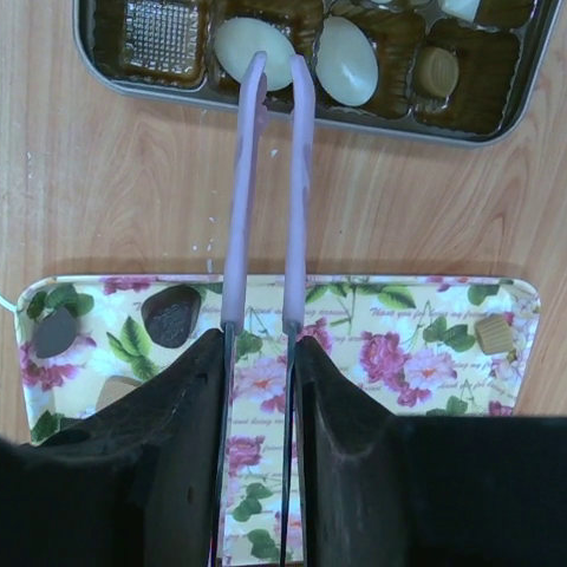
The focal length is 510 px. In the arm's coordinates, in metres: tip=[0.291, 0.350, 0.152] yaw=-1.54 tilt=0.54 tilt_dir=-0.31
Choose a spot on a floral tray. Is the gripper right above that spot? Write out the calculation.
Floral tray: at (390, 324)
Spot straight below the gripper: (221, 225)
Error right in the image ≈ 0.097 m
Error up in the image ≈ -0.065 m
Image right, in the arm's axes = (cos(yaw), sin(yaw)) = (cos(-1.54), sin(-1.54)) = (0.031, -1.000)
Image up, in the arm's axes = (-sin(yaw), cos(yaw)) = (1.000, 0.031)
Move = error right × image right + error up × image up = 0.097 × (0.031, -1.000) + (-0.065) × (1.000, 0.031) = (-0.062, -0.099) m
Target = tip + move = (0.291, 0.350) + (-0.062, -0.099) = (0.229, 0.251) m
Length of the move = √((-0.062)² + (-0.099)²) = 0.117 m
Lined up (within 0.02 m)? 0.117 ≥ 0.02, so no
